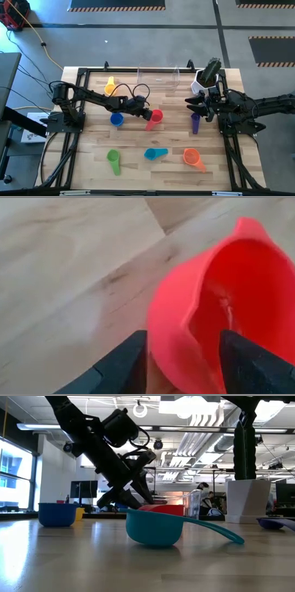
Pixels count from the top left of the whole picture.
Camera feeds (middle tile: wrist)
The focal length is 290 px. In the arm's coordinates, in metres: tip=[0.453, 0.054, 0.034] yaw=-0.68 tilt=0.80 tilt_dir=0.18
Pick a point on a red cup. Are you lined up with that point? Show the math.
Red cup: at (248, 327)
Going straight down, the gripper lands at: (186, 344)
Offset right in the image ≈ 0.065 m
Offset up in the image ≈ 0.012 m
Image right, in the arm's axes = (cos(yaw), sin(yaw)) = (cos(-0.68), sin(-0.68)) = (0.778, -0.629)
Image up, in the arm's axes = (-sin(yaw), cos(yaw)) = (0.629, 0.778)
Move = offset right × image right + offset up × image up = 0.065 × (0.778, -0.629) + 0.012 × (0.629, 0.778) = (0.058, -0.032) m
Goal = tip + move = (0.453, 0.054) + (0.058, -0.032) = (0.511, 0.022) m
Length of the move = √(0.058² + (-0.032)²) = 0.066 m
Lined up (within 0.02 m)? 0.066 ≥ 0.02, so no
